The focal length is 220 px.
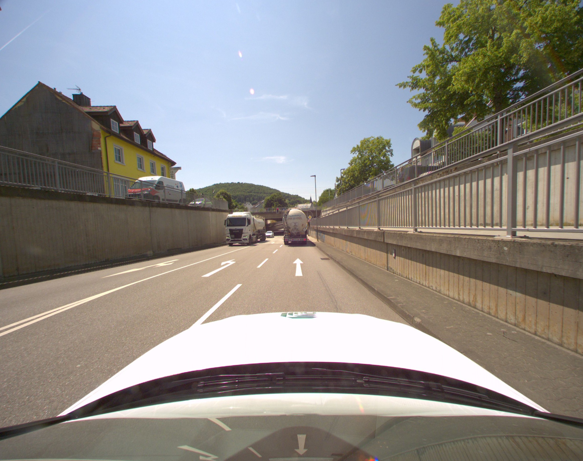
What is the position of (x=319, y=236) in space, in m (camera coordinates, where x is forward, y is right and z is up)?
(28.30, 3.13, -0.90)

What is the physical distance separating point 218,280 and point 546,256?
273 inches

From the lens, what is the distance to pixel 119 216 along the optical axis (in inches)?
473

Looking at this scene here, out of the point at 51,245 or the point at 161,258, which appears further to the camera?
the point at 161,258

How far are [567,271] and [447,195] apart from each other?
7.47 ft

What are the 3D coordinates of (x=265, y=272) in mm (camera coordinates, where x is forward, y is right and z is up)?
(8094, -1129, -1593)

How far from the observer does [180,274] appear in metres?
8.06

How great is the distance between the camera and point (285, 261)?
1109 cm

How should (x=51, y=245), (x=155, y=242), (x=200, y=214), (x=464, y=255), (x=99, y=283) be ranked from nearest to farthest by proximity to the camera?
(x=464, y=255), (x=99, y=283), (x=51, y=245), (x=155, y=242), (x=200, y=214)

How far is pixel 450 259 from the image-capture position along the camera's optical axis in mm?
4115

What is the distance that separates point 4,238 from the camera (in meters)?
7.24

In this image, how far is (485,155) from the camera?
11.0 feet

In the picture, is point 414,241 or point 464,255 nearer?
point 464,255

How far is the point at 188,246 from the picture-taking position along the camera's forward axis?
766 inches

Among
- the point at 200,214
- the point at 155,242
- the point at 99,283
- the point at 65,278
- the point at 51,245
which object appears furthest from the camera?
the point at 200,214

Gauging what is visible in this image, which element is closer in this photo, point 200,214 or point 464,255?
point 464,255

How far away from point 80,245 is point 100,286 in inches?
208

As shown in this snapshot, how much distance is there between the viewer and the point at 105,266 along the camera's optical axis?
976 cm

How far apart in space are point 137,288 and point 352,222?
31.0 ft

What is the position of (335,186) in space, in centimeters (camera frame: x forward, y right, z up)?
(4366, 798, 844)

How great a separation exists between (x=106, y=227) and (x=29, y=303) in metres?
7.42

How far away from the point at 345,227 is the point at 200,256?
31.5ft

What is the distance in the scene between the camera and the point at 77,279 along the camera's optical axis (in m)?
7.35
